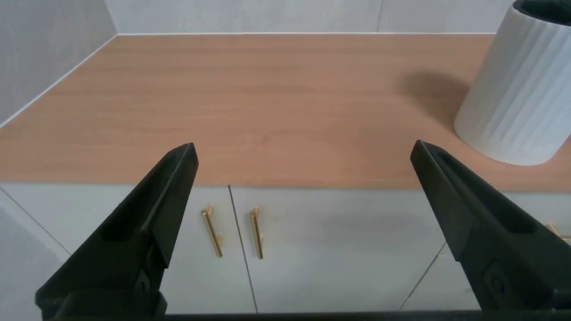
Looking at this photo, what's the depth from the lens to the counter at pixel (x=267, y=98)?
About 23.2 in.

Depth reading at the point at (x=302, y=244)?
About 22.5 in.

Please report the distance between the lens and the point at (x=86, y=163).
Its depth is about 17.9 in.

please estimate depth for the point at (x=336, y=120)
The depth is 20.9 in.

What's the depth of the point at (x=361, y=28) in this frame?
I'd estimate 33.4 in.

